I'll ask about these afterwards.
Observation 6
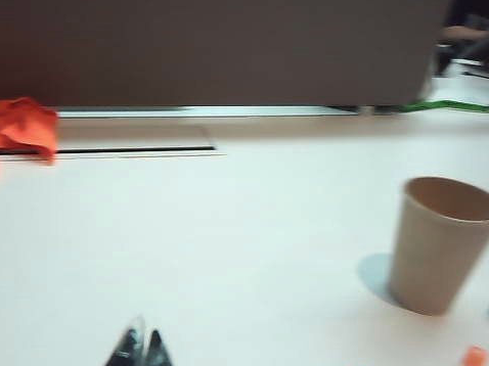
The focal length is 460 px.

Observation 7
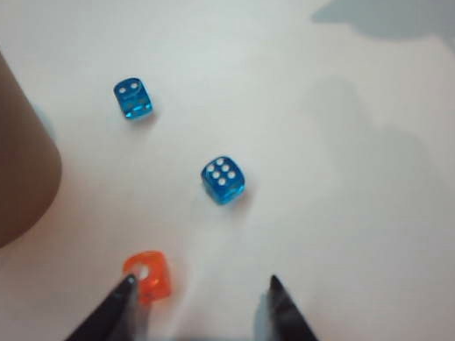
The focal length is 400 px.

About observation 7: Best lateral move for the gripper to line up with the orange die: left.
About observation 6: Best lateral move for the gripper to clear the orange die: left.
